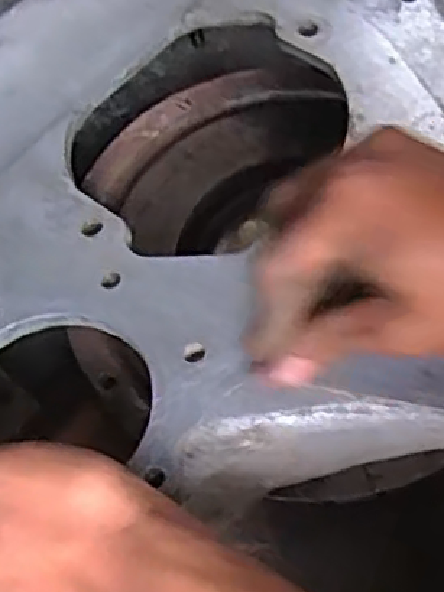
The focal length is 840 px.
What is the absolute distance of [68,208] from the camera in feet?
1.400

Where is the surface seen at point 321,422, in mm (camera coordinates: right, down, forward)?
(42, 53, 346)

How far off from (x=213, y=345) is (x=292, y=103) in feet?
0.681

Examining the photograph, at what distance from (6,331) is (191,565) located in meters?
0.175

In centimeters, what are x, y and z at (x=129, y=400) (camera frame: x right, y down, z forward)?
(-4.7, 5.4, 43.2)

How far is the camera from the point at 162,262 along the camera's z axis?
399 mm

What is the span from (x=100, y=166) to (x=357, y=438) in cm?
23.7

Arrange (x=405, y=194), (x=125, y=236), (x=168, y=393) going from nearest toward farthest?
1. (x=405, y=194)
2. (x=168, y=393)
3. (x=125, y=236)

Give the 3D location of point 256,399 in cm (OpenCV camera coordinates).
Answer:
(1.5, 4.4, 35.4)

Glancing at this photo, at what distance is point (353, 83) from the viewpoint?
0.442 meters

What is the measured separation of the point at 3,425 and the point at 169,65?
29.4 cm

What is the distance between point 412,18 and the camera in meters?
0.459

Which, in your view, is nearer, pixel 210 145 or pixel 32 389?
pixel 32 389

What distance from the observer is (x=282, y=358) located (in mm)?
341

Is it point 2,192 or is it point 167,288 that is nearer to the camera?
point 167,288

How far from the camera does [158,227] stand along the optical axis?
0.495 metres

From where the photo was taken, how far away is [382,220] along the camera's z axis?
293 mm

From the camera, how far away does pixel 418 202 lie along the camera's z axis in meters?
0.287

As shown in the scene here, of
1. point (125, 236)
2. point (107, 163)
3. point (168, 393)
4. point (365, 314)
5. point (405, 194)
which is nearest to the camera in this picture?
point (405, 194)

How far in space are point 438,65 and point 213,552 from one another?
0.289m

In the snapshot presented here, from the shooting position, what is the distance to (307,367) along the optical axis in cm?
34.2

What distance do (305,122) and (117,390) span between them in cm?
20.3
